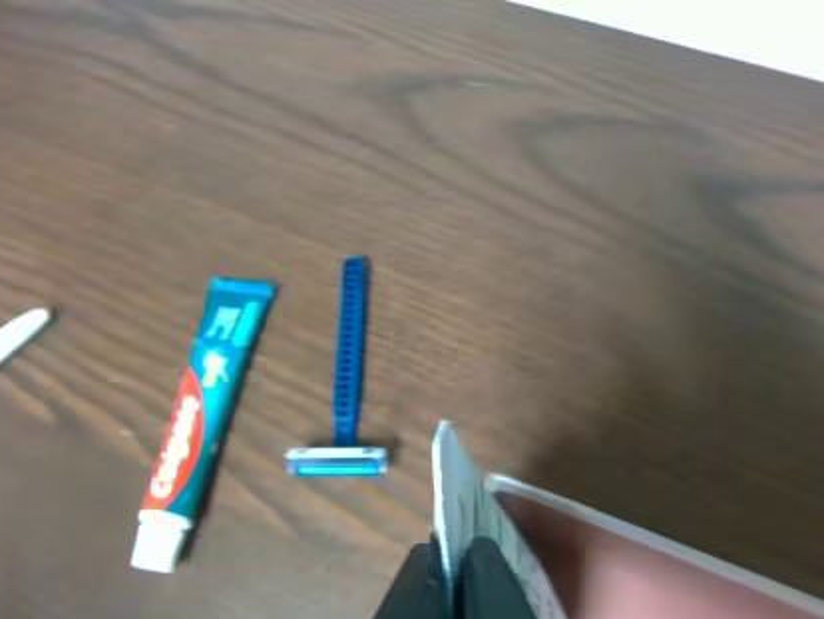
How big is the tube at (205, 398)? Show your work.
Physical size ≈ 14.5 cm
Edges: (148, 569), (245, 280)
Apparent size = √((245 - 148)² + (569 - 280)²) = 305 px
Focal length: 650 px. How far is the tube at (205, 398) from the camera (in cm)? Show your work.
Depth = focal length × physical size / apparent size = 650 × 14.5 / 305 = 30.9 cm
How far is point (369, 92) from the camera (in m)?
0.391
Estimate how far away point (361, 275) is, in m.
0.330
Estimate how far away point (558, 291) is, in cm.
33.3
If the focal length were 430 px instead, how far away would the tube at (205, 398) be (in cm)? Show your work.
Depth = focal length × physical size / apparent size = 430 × 14.5 / 305 = 20.4 cm
